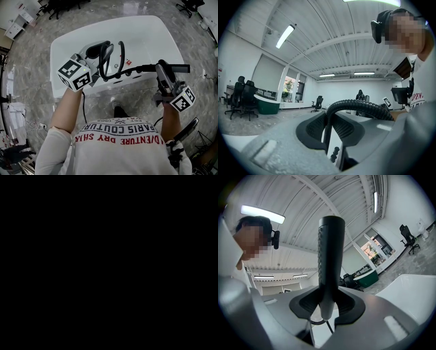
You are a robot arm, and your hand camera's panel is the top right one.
[INFO] point (327,42) camera distance (m): 1.3
[INFO] estimated depth of point (293,107) (m): 2.9
[INFO] distance camera to point (309,81) (m): 4.2
[INFO] depth at point (287,50) (m): 1.7
